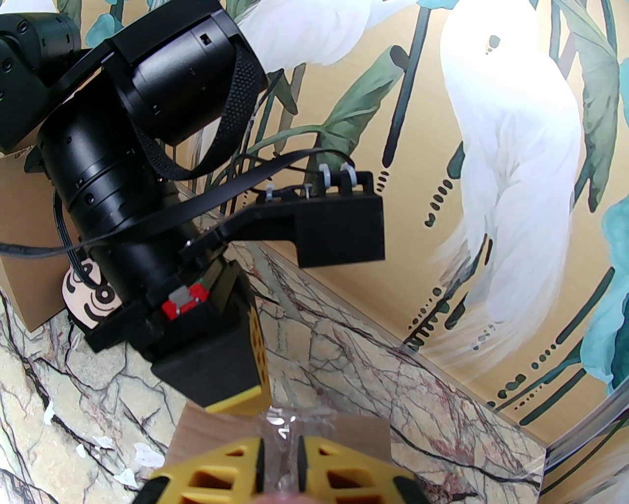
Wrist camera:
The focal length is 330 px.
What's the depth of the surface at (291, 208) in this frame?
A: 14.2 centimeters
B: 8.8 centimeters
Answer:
A
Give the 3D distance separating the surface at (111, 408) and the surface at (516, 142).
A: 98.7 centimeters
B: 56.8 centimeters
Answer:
B
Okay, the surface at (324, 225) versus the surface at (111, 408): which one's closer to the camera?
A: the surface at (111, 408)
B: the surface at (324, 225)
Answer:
B
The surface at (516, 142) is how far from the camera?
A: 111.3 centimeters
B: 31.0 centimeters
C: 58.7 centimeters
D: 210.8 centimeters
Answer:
B
